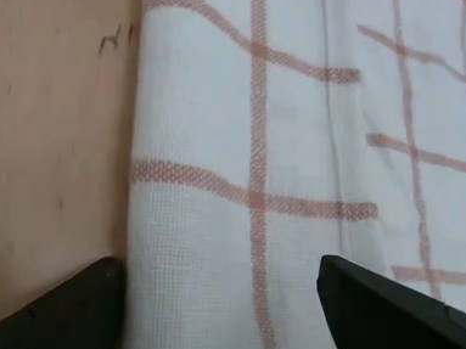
remaining stroke from the jaw tips to the checkered cloth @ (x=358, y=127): 58 mm
alignment offset from the gripper's centerline to the checkered cloth: 54 mm right, 32 mm up
